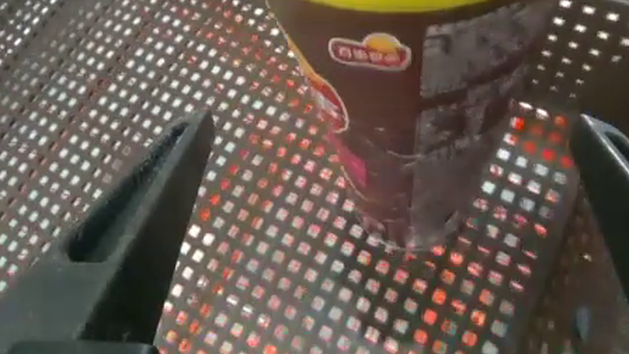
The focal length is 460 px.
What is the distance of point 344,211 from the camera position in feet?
0.935

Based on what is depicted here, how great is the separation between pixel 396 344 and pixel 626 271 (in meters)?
0.183

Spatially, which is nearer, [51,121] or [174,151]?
[174,151]

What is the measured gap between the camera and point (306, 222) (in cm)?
28.9

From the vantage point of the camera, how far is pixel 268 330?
0.903 ft

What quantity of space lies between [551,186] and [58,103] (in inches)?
13.34

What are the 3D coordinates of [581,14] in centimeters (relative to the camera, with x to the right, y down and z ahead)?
(12.9, -7.8, 21.0)

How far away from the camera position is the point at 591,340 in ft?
0.576

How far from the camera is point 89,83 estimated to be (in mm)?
346

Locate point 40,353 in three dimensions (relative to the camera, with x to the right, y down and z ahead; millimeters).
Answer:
(-37, 24, 67)

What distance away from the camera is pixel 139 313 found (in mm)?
88

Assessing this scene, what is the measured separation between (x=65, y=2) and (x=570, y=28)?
1.183 ft

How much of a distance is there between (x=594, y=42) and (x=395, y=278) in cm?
16.5

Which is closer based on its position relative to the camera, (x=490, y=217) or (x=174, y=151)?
(x=174, y=151)

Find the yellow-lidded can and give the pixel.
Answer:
[428,107]

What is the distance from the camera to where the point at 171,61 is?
0.337 m

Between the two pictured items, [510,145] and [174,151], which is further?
[510,145]

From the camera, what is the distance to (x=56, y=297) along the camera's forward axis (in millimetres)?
75
